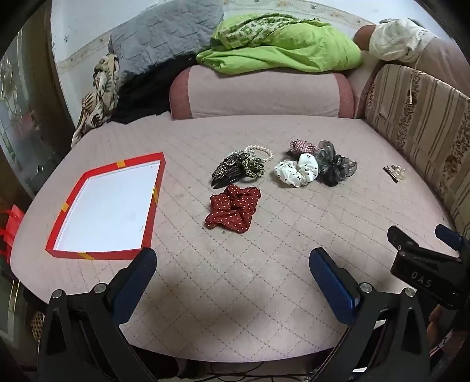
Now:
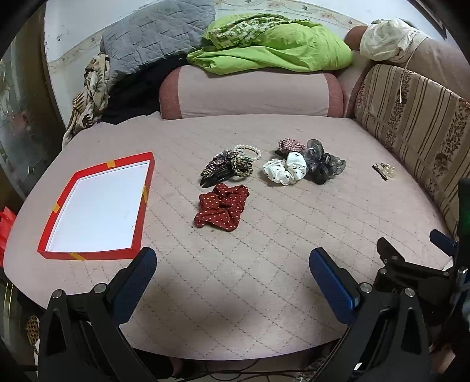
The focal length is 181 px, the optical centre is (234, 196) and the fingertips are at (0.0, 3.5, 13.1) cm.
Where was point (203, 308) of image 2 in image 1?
[212, 311]
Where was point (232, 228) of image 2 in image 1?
[243, 230]
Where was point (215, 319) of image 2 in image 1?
[223, 322]
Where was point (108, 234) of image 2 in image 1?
[117, 234]
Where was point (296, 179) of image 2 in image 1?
[307, 181]
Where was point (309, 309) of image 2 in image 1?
[318, 312]
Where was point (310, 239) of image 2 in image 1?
[321, 242]
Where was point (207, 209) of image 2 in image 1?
[219, 210]
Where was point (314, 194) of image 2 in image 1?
[326, 196]
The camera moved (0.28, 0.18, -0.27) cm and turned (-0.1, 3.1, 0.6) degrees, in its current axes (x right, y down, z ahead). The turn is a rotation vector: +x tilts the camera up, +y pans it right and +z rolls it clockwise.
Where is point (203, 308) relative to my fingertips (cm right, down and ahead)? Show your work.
Same point in image 1: (212, 311)
Lens distortion: too large to triangulate
Estimated depth ≈ 19.7 cm
Right of the camera ≈ -3.9 cm
Down from the camera ≈ 14.3 cm
From the fingertips = (right, down, depth) - fingertips = (-3.9, 14.3, 19.7) - (0.0, 3.5, 13.1) = (-3.9, 10.8, 6.6) cm
If I closed now, would that point be between the fingertips? no
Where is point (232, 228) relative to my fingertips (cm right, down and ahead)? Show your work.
Same point in image 1: (243, 230)
Lens distortion: small
Without the rotation = (243, 230) rotated by (0.1, -3.1, -0.6) degrees = (234, 230)
Disparity in x = 234 - 232 = 2 px, too small to triangulate
Estimated depth ≈ 27.3 cm
Right of the camera = (x - centre x) × depth / focal length = (232 - 234) × 27.3 / 181 = -0.3 cm
Down from the camera = (y - centre y) × depth / focal length = (228 - 196) × 27.3 / 181 = 4.8 cm
From the fingertips = (right, down, depth) - fingertips = (-0.3, 4.8, 27.3) - (0.0, 3.5, 13.1) = (-0.3, 1.3, 14.2) cm
If I closed now, would that point be between the fingertips? no
